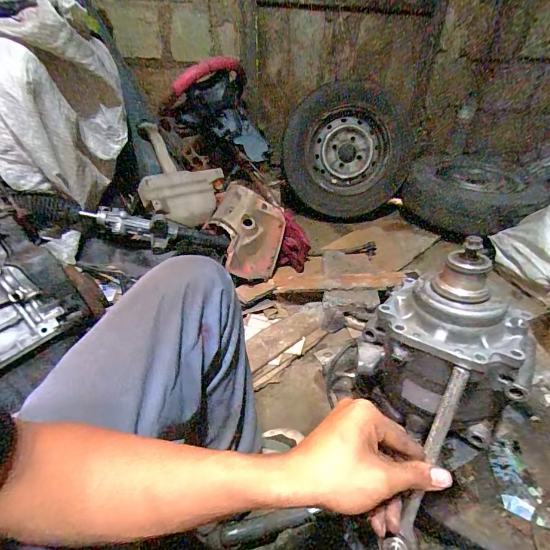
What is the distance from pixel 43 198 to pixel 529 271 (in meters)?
1.460

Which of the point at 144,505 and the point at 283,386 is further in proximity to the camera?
the point at 283,386

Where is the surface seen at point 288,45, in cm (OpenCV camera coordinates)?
(4.4, -75.9, 111.2)

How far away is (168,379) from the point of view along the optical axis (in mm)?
411

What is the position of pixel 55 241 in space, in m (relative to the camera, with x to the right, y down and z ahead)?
(-0.653, -0.100, 1.001)

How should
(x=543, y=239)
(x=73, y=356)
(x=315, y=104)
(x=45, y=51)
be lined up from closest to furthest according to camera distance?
1. (x=73, y=356)
2. (x=45, y=51)
3. (x=543, y=239)
4. (x=315, y=104)

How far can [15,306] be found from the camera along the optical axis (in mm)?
658

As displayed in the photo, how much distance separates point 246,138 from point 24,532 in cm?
122.7

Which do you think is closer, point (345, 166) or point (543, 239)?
point (543, 239)

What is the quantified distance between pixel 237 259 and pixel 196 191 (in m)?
0.274

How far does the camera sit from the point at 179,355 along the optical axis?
1.368ft

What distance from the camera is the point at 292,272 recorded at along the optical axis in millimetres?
1183

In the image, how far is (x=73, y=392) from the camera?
392 millimetres

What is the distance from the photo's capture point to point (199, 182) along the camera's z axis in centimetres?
117.1

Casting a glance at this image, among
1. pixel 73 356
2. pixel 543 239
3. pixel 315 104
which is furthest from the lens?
pixel 315 104

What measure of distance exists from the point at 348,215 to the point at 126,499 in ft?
4.616

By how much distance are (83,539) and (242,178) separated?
125.3cm

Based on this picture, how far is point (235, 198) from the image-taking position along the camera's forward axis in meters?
1.130

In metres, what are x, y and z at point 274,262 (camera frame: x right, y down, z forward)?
(-0.003, -0.044, 1.154)

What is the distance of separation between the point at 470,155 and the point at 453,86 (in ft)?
0.912

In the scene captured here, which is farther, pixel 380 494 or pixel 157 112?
pixel 157 112

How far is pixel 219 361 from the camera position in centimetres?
46.6

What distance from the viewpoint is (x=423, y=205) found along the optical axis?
143.8cm
